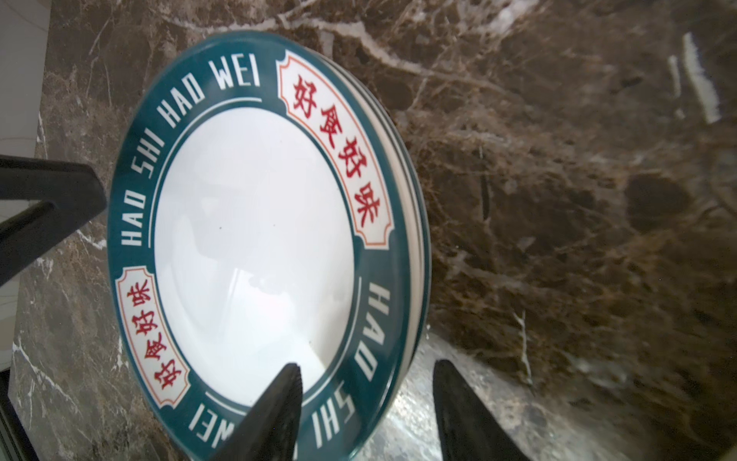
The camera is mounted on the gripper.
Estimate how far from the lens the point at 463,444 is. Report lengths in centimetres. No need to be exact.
7 centimetres
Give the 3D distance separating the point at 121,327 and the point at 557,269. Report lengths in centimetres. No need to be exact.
22 centimetres
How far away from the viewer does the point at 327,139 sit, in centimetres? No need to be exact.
10 centimetres
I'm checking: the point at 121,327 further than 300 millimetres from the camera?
No
